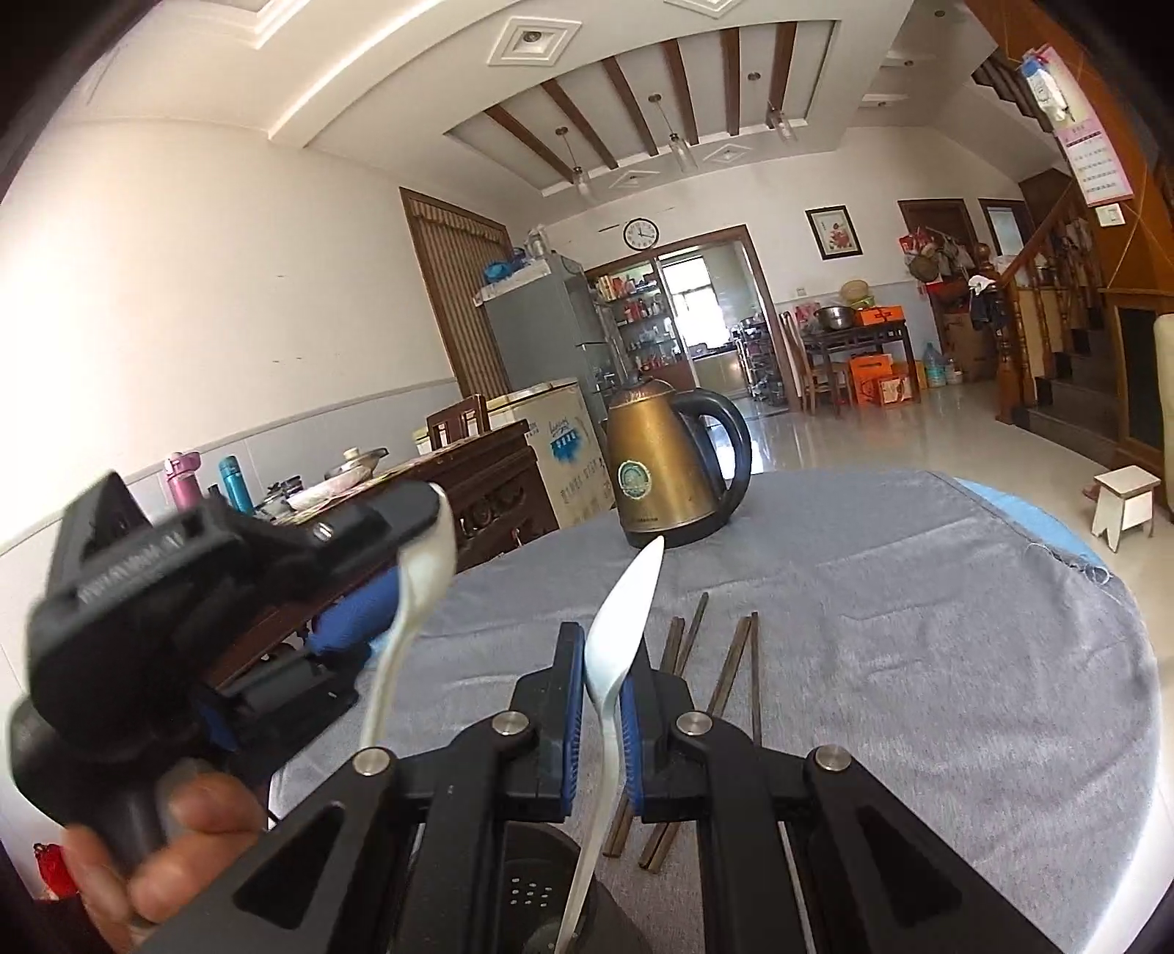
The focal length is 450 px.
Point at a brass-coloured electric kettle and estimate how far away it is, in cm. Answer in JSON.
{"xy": [672, 470], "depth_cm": 56.6}
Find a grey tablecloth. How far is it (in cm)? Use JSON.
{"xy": [918, 624], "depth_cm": 28.1}
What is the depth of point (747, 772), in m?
0.07
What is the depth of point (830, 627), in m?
0.33
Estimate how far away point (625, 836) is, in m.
0.21
